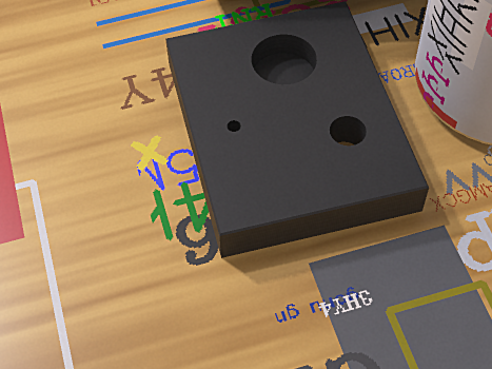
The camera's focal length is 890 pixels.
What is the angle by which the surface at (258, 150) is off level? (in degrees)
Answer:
0
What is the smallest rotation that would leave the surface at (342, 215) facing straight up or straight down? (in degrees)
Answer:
90
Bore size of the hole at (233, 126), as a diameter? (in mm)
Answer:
4
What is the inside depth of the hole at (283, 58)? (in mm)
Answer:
9
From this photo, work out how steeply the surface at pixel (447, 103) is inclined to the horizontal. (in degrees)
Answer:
90
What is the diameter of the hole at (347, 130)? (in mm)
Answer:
10
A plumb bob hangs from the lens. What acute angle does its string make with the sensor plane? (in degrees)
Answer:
58
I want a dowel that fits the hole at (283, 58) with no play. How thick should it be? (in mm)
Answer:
20
